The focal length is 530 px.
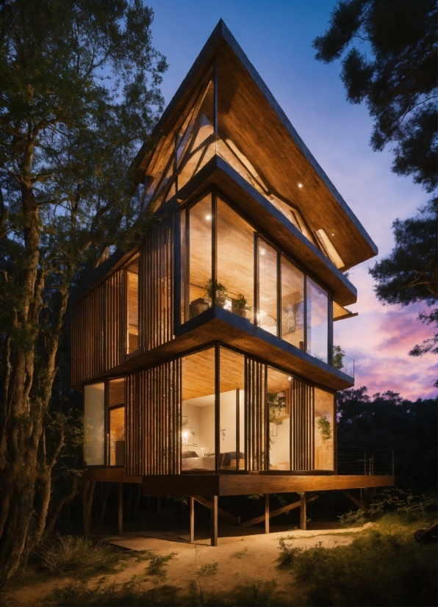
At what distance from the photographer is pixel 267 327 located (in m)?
11.6

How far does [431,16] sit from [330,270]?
6.27m

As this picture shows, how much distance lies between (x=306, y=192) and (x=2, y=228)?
7.33 metres

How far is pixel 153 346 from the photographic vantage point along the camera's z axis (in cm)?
1059

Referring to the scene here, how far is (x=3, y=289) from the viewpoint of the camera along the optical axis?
827 centimetres

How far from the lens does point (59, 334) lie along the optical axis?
11.8m

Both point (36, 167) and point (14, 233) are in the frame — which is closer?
point (36, 167)

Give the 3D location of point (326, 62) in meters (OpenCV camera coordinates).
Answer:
(1.95, -4.37, 9.53)

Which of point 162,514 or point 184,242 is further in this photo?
point 162,514

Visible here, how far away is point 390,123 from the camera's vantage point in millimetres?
10070

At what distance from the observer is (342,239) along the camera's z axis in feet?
49.4

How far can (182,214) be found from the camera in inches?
409

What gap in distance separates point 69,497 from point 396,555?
8.28m

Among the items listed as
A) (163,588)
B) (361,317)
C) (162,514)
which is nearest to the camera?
(163,588)

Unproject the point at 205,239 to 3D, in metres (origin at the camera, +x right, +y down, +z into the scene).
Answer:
(-0.28, -1.33, 10.88)

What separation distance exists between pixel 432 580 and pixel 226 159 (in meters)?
8.55

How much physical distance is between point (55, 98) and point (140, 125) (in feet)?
8.30

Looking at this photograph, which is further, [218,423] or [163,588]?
[218,423]

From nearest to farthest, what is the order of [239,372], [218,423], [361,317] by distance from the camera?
1. [218,423]
2. [239,372]
3. [361,317]

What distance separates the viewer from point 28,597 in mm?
8281

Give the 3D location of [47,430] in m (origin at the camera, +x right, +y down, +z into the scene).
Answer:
(-6.16, 4.58, 18.86)

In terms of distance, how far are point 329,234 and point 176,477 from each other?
8.34 m

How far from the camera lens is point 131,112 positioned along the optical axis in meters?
11.9
